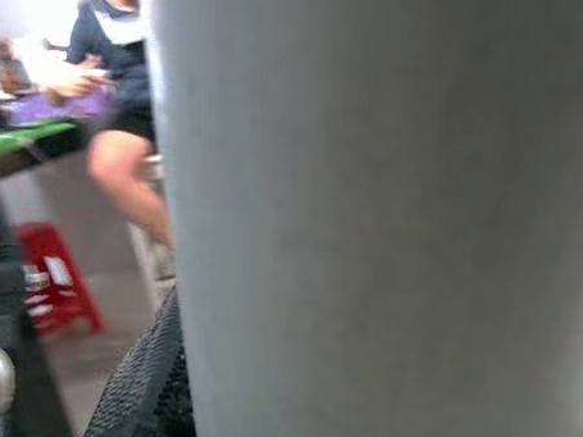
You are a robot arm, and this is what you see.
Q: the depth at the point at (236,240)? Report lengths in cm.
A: Depth: 4.9 cm.
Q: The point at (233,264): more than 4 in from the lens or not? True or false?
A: False
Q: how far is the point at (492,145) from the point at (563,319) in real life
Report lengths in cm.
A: Roughly 2.0 cm.
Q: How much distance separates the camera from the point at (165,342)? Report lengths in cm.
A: 7.0 cm, roughly.
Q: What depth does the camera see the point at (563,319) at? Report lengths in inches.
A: Looks like 1.9 in.
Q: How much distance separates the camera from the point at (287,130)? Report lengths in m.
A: 0.041 m, roughly.
